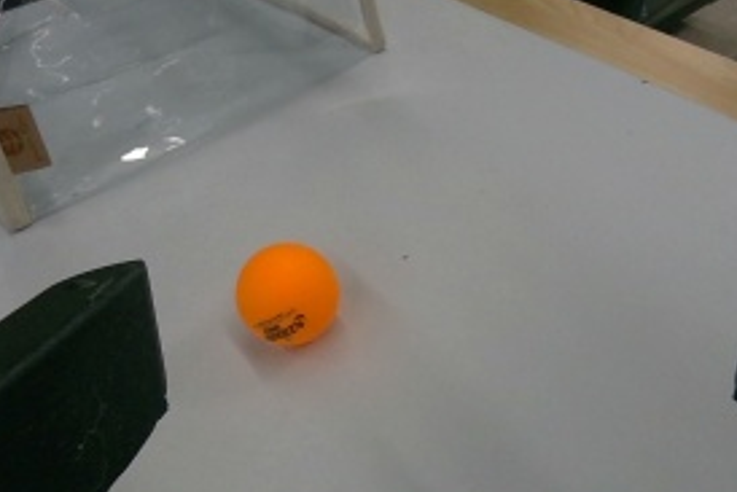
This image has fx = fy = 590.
closer one (the small tan label, the ball) - the ball
the ball - width - 3.8cm
